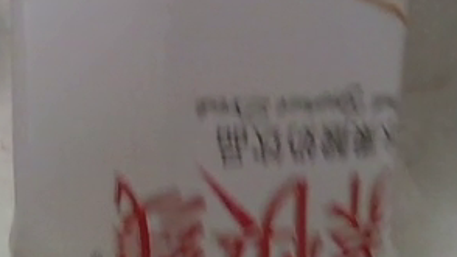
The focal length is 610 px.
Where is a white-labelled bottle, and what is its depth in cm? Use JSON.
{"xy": [213, 81], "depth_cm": 7.3}
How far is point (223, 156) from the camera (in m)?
0.074
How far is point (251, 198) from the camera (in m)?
0.075
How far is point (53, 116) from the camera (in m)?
0.083
